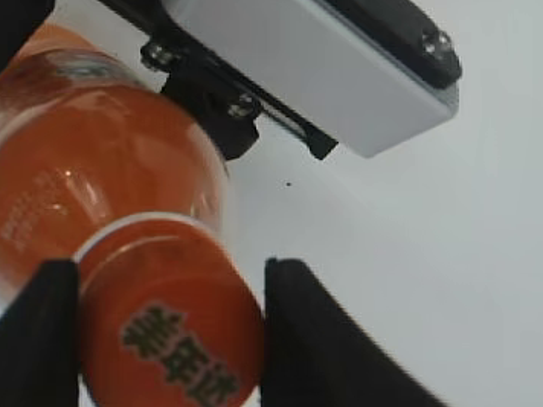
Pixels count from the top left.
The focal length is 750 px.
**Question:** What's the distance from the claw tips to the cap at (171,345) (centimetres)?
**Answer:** 1.1 centimetres

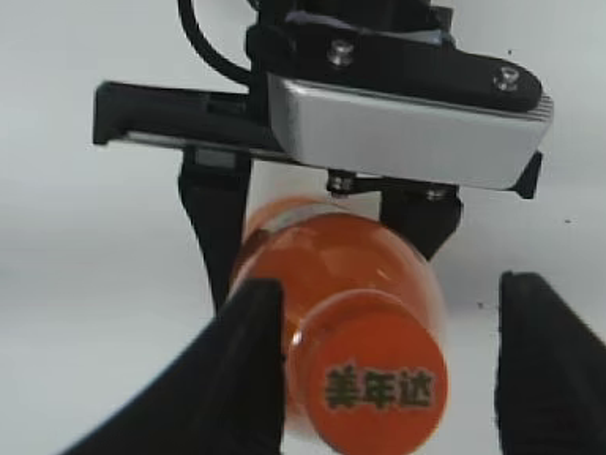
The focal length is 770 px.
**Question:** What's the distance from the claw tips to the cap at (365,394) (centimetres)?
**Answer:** 4.3 centimetres

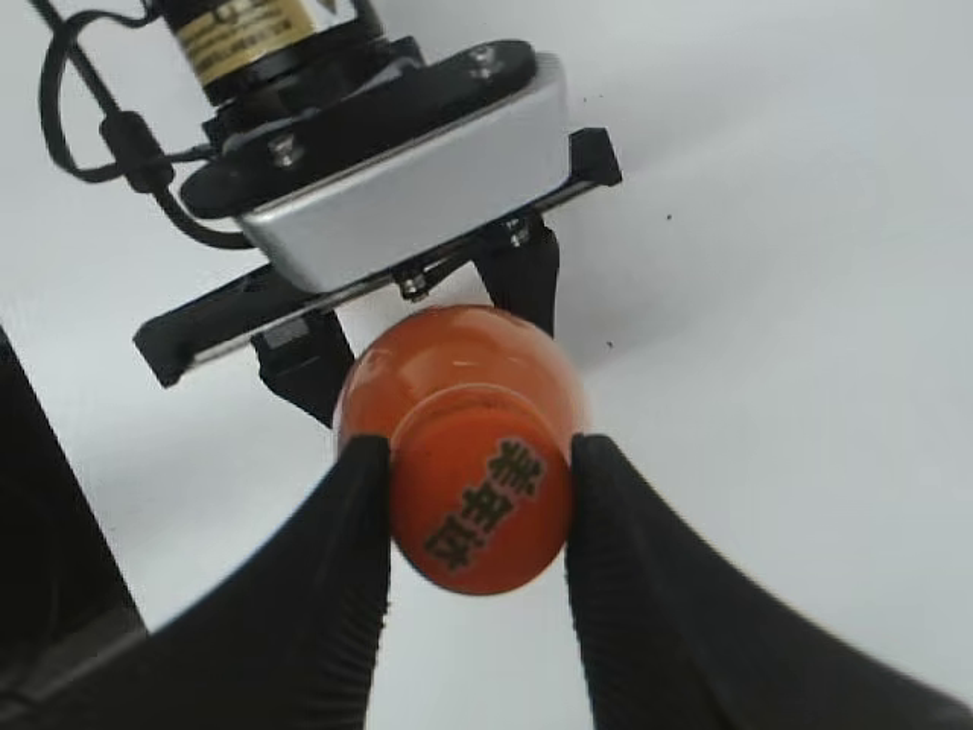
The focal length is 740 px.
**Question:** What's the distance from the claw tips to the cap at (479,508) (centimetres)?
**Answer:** 1.1 centimetres

